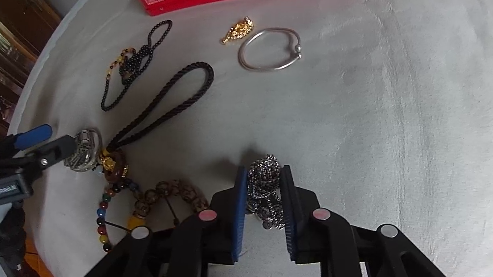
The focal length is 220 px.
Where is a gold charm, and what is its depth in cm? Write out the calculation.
Location: (241, 29)
Endpoints: (223, 44), (252, 21)
Span in pixels = √((252 - 223)² + (44 - 21)²) = 37 px
Physical span ≈ 3.2 cm
Depth = focal length × physical span / span in pixels = 220 × 3.2 / 37 = 19.0 cm
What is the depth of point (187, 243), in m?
0.061
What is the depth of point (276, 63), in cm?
16.2
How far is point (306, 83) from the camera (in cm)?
15.0
